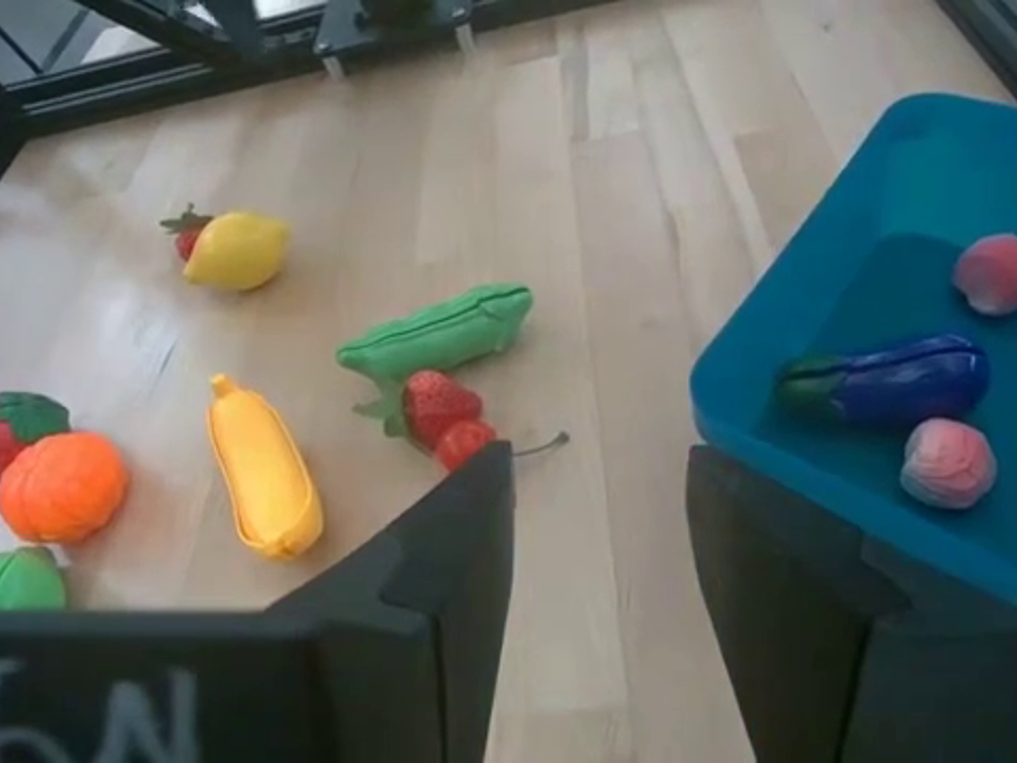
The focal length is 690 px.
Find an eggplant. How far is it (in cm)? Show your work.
Position in the image: (897, 384)
Opposite edges: (876, 348), (889, 425)
Span in pixels = sqrt((889 - 876)^2 + (425 - 348)^2) = 78 px
Real span ≈ 3.0 cm
Distance from the camera = focal length * real span / span in pixels = 690 * 3.0 / 78 = 26.5 cm
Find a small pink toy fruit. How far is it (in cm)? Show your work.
Position in the image: (948, 475)
Opposite edges: (942, 508), (957, 422)
Span in pixels = sqrt((957 - 942)^2 + (508 - 422)^2) = 87 px
Real span ≈ 3.1 cm
Distance from the camera = focal length * real span / span in pixels = 690 * 3.1 / 87 = 24.6 cm
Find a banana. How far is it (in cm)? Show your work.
Position in the image: (274, 501)
Opposite edges: (223, 475), (298, 453)
Span in pixels = sqrt((298 - 223)^2 + (475 - 453)^2) = 78 px
Real span ≈ 3.3 cm
Distance from the camera = focal length * real span / span in pixels = 690 * 3.3 / 78 = 29.2 cm
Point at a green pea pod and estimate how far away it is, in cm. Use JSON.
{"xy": [462, 329], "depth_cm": 32.2}
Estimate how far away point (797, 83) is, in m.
0.414
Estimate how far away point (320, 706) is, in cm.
3.5
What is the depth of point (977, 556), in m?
0.184
